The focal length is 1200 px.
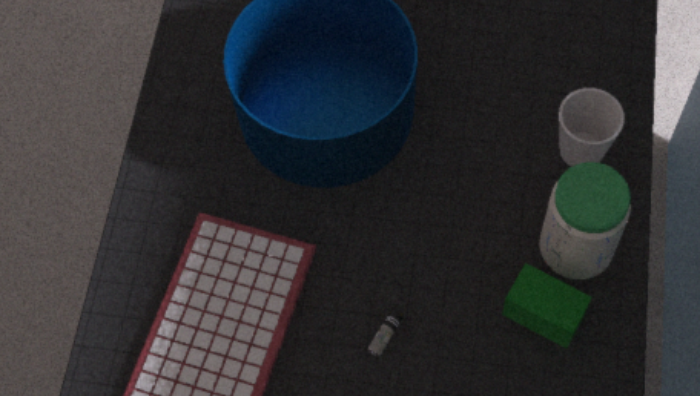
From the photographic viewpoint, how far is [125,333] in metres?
1.227

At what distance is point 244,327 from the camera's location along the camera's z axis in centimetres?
120.7

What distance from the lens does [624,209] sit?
1125 mm

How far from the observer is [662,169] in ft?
7.069

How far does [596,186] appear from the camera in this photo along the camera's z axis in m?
1.137

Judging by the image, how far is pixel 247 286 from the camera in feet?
4.033

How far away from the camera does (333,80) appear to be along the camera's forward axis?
52.86 inches

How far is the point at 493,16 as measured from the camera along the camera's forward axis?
1377 millimetres
